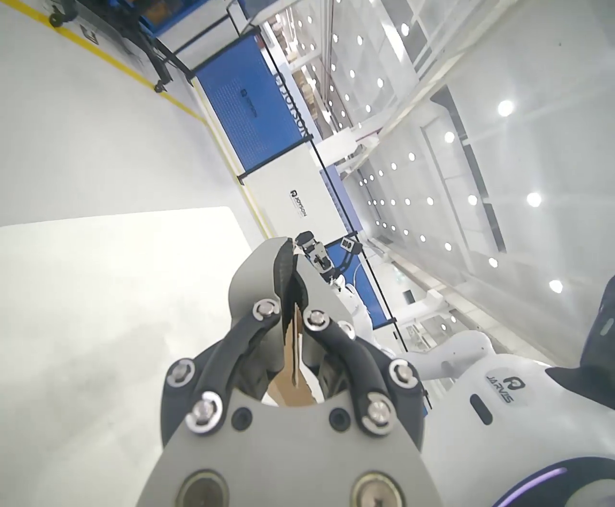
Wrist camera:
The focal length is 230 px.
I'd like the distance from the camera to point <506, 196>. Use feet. 12.1
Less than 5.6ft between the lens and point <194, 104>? no
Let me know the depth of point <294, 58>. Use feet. 14.7
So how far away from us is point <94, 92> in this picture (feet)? 4.2
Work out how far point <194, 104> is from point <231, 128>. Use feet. 1.7
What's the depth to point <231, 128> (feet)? 10.3
